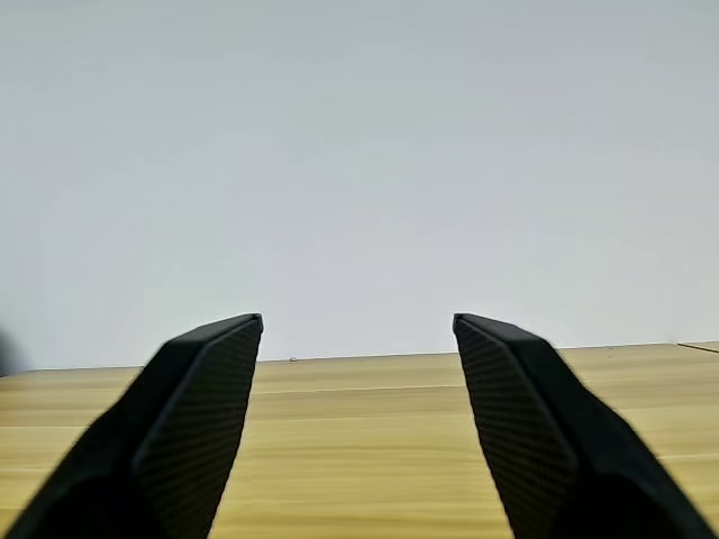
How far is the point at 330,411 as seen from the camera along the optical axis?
477 millimetres

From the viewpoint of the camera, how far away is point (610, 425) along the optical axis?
0.056m

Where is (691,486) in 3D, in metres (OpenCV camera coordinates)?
(0.261, 0.154, 0.260)

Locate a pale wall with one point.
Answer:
[360, 146]

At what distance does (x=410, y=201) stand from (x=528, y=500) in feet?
2.165

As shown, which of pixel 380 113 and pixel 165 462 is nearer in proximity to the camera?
pixel 165 462

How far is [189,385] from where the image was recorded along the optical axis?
64 millimetres

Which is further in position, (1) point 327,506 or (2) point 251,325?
(1) point 327,506

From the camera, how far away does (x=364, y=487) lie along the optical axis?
30.5cm

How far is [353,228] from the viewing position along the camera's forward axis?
0.703 metres

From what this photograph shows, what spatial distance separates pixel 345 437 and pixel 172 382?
0.370 meters

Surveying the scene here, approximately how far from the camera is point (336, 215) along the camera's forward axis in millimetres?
701

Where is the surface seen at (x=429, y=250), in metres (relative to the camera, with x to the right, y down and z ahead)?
(0.144, -0.082, 0.699)

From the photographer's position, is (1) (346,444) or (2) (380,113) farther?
(2) (380,113)

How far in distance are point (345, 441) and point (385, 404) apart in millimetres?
110

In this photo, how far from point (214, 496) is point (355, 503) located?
249 mm

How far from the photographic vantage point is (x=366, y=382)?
0.596 metres

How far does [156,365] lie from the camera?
0.221 ft
